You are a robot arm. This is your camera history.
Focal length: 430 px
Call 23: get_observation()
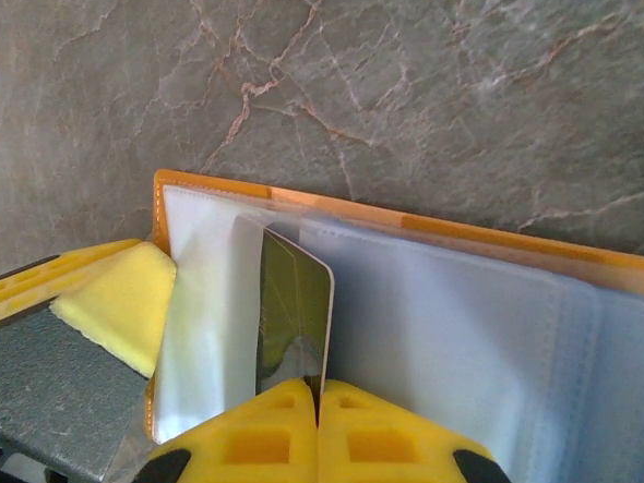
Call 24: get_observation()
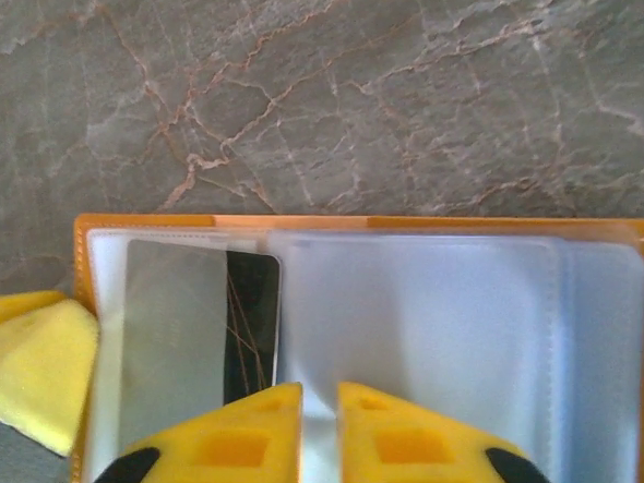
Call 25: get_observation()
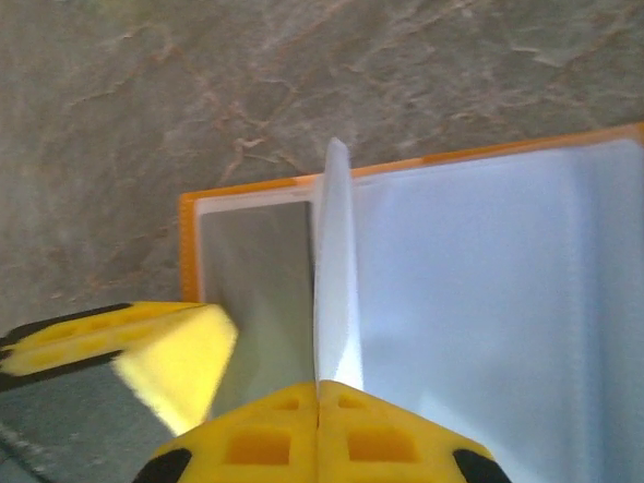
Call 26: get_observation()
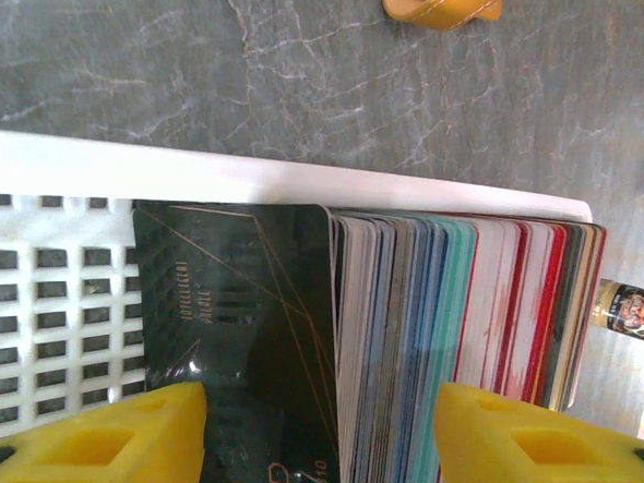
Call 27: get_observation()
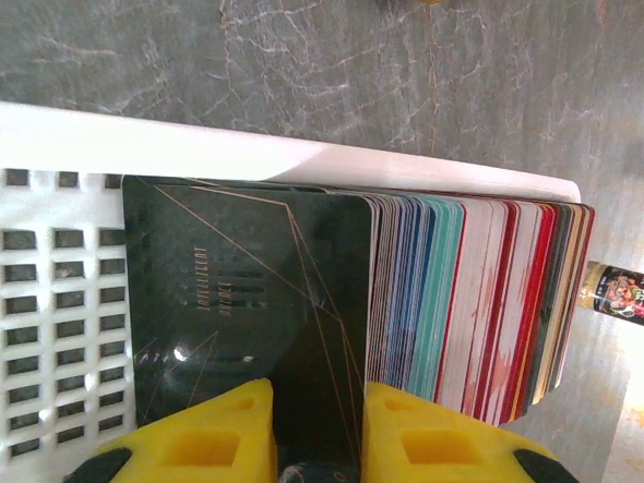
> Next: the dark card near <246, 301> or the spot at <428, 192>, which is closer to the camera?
the dark card near <246, 301>
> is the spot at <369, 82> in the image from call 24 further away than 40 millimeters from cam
yes
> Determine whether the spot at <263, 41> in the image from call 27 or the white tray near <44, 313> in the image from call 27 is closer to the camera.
the white tray near <44, 313> in the image from call 27
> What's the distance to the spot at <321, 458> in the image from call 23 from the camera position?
about 61 millimeters
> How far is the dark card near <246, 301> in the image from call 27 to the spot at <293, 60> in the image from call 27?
about 78 millimeters
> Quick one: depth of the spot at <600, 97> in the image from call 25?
about 95 millimeters
